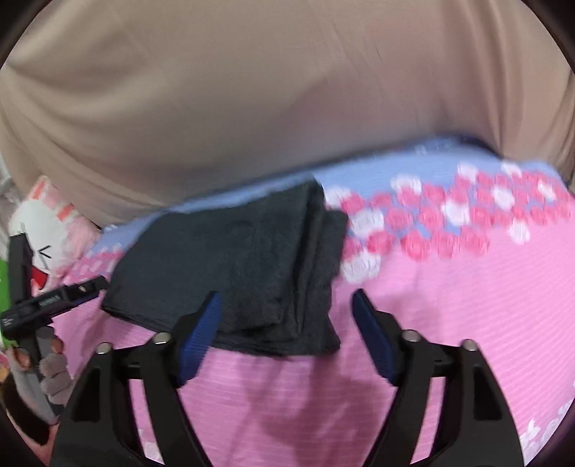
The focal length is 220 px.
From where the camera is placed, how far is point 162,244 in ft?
0.89

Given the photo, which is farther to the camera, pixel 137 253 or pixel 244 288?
pixel 137 253

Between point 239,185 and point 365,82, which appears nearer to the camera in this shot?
point 365,82

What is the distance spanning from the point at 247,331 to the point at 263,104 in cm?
23.2

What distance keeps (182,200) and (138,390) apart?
0.36m

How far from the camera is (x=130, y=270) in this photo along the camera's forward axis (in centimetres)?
25.1

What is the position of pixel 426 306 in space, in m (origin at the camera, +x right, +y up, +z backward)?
(0.112, -0.058, -0.147)

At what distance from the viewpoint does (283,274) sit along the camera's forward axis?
154 mm

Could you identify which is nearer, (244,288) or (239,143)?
(244,288)

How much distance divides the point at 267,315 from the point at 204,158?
25.4cm

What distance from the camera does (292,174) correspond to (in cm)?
34.7

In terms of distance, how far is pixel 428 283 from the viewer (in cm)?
16.0

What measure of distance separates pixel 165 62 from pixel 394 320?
0.31 m

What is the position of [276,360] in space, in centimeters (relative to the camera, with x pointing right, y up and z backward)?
(-0.9, -10.0, -15.7)

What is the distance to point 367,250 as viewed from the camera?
20.9 centimetres

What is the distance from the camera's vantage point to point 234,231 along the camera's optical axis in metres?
0.23

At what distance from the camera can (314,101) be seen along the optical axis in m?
0.23

